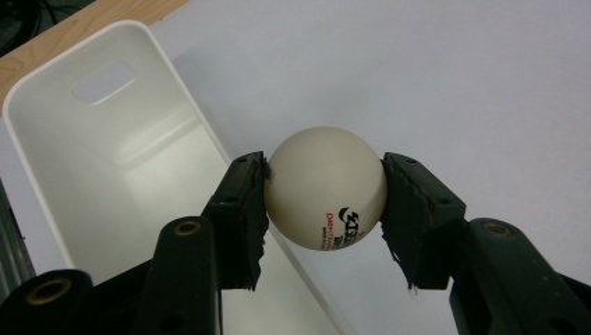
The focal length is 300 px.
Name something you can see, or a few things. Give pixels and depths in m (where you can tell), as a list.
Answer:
- white bin (105, 150): 0.247 m
- ping-pong ball (325, 196)

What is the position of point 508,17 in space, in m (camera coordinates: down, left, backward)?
(-0.131, -0.185, -0.261)

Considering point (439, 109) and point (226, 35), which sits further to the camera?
point (226, 35)

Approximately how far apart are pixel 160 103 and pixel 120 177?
71 millimetres

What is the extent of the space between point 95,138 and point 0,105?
7.44 inches

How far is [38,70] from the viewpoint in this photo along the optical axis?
7.09 inches

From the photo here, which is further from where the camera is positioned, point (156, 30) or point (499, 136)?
point (156, 30)

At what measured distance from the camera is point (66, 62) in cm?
18.4

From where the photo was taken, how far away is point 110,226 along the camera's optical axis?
205 mm

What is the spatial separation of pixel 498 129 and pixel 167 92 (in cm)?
26.5

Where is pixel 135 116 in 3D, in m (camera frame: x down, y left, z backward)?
(-0.042, 0.131, -0.248)

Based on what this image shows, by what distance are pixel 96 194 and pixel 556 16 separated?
39.5 centimetres

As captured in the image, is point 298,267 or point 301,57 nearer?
point 298,267

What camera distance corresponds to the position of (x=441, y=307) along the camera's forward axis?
20.7 centimetres

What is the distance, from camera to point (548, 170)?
22.4cm

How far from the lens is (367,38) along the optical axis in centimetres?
27.1

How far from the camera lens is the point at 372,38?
27.0 cm

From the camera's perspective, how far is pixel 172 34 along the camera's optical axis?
0.972 feet
